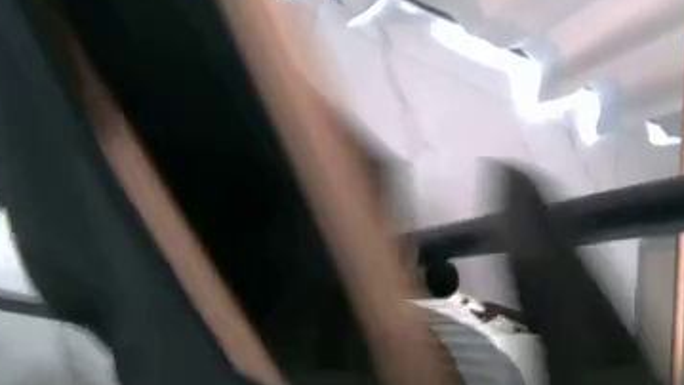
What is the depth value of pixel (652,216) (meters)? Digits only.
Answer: 0.218
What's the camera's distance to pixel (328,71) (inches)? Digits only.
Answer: 47.4
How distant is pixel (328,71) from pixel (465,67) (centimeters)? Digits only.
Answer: 30.8
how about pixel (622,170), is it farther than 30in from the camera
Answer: yes
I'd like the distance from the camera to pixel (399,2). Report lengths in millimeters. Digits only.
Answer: 1257
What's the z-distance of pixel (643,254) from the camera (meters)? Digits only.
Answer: 1.428
